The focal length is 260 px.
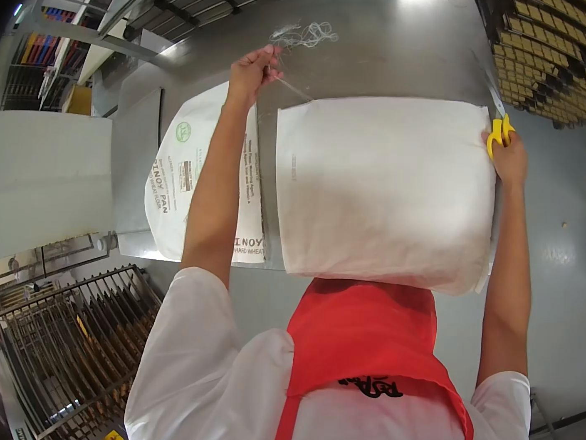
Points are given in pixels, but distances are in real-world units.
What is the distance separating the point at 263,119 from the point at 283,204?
8.20 inches

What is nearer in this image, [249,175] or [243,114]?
[243,114]

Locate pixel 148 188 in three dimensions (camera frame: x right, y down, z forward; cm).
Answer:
(-45.6, -10.5, 70.5)

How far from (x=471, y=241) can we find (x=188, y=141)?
2.413 feet

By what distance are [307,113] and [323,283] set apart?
427mm

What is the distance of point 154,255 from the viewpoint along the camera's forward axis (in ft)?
2.567

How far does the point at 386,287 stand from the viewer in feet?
1.956

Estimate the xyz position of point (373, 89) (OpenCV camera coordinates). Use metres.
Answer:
(0.153, -0.271, 0.455)

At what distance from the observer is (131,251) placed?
32.56 inches

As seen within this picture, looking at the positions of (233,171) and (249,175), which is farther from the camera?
(249,175)

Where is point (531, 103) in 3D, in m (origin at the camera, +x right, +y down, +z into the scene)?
(1.195, -0.670, 0.788)

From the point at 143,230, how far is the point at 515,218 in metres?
0.984

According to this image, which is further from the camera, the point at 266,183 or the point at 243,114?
the point at 266,183

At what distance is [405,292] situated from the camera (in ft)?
2.051

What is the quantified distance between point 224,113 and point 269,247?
318 millimetres

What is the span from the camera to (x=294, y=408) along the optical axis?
0.173 metres

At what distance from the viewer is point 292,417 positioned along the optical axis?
164 mm

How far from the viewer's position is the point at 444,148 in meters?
0.402

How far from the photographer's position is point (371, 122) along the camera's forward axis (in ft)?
1.399

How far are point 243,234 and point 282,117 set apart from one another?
283 mm

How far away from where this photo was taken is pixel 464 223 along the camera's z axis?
412 millimetres
